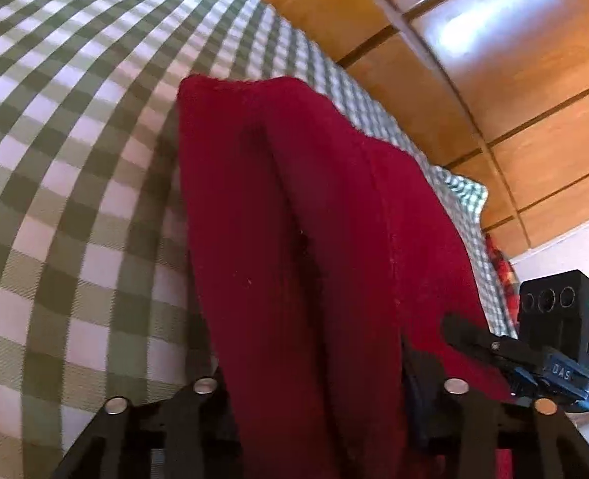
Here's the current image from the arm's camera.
What's the z-distance of pixel (299,57) from the camera, in millimetres?
Answer:
approx. 330mm
i need the depth for pixel (556,53)
Answer in millimetres.
Answer:
approx. 376mm
Tell me how far into the scene pixel (144,376) sits, measured from the camera. Answer in millimetres.
Answer:
approx. 97mm
How far is pixel (385,25) from me, looking through this camera, in millimetres?
Answer:
approx. 415mm
